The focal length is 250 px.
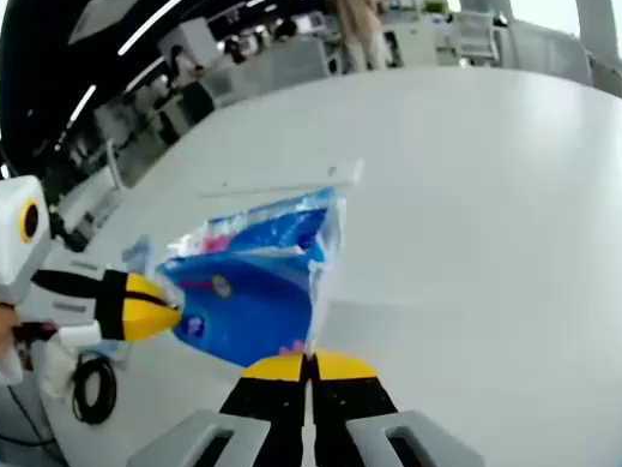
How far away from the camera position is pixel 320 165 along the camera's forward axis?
37.4 cm

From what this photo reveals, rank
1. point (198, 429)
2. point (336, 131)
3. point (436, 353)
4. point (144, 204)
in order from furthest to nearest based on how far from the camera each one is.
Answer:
point (144, 204)
point (336, 131)
point (436, 353)
point (198, 429)

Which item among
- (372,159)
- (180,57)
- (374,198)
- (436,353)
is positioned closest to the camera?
(436,353)

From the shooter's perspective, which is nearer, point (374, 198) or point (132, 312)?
point (132, 312)

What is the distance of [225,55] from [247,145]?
246.2cm

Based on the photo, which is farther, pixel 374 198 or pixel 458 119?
pixel 458 119

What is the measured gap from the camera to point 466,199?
24.4 centimetres

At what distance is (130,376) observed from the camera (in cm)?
21.4

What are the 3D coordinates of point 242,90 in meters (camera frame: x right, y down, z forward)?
(-0.298, -0.636, 0.974)

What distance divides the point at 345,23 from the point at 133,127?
391.3 centimetres

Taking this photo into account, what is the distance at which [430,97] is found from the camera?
1.450ft

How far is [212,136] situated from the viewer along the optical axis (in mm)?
695

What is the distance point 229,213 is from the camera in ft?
1.201

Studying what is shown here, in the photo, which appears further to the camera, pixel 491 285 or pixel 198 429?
pixel 491 285

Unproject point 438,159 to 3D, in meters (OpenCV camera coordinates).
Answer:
(0.173, -0.101, 0.304)

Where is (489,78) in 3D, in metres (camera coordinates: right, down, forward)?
(0.485, -0.417, 0.462)

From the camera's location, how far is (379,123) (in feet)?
1.371

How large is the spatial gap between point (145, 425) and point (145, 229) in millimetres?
379

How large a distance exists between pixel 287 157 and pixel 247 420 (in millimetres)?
413

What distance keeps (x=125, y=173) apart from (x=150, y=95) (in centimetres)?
144.2

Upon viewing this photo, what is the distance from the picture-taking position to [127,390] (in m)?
0.200

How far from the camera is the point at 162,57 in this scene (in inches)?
116.43

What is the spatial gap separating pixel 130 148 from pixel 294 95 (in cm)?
425.8
